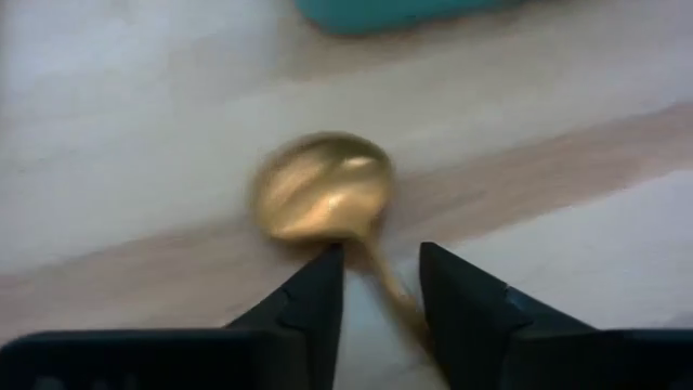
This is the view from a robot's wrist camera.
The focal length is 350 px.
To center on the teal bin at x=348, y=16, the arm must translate left.
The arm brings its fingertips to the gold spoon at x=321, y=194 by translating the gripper 19 millimetres left, 21 millimetres up and 0 millimetres back.
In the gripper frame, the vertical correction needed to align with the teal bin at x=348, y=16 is 77 millimetres up.
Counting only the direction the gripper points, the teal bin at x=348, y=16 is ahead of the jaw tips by 64 millimetres.
